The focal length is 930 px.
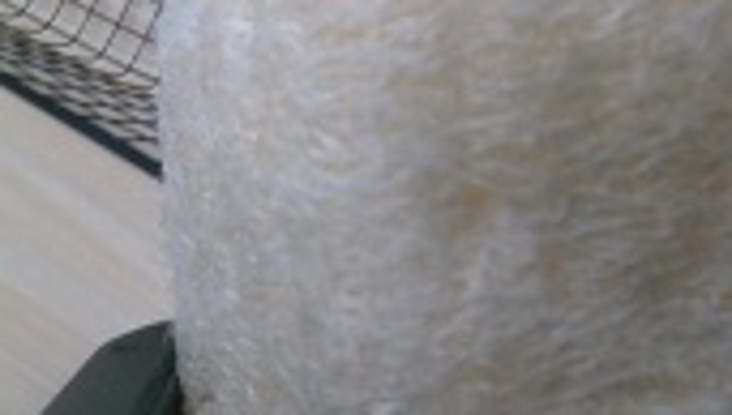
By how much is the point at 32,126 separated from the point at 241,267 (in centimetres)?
30.4

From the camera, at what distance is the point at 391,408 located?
6.6 centimetres

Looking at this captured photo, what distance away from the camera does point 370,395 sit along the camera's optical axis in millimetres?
66

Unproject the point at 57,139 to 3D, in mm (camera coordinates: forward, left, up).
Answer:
(345, 110, 24)

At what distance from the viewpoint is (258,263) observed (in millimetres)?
68

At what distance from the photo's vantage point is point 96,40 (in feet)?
1.115

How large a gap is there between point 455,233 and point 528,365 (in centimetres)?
1.1

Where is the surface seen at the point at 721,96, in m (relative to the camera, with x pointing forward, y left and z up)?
(0.059, -0.022, 0.007)

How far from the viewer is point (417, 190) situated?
61mm

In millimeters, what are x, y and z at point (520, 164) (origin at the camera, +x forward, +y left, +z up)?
(60, -10, 3)

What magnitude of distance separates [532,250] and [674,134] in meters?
0.012

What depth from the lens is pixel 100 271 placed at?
33.4 centimetres

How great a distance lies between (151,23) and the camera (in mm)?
330

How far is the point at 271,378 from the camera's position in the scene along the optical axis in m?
0.070

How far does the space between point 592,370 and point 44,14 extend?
1.065ft

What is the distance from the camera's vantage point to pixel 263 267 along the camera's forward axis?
0.223 feet

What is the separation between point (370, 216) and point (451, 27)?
0.043 ft
